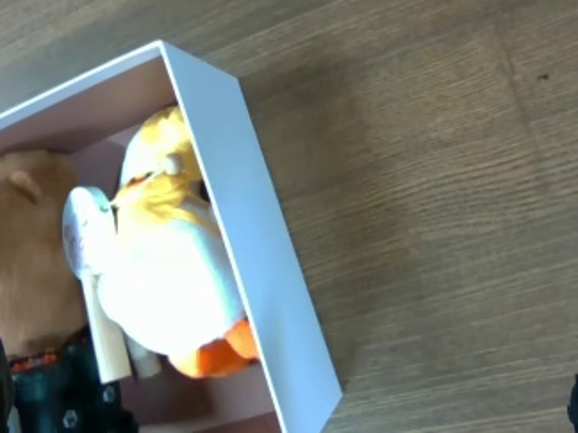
You're trying to reach the brown plush at (8,285). Move left or right? Tell me briefly.
Left, that's it.
Approach-axis distance from fingertips to the brown plush at (8,285), please. Tell me briefly.
The brown plush at (8,285): 15.9 cm.
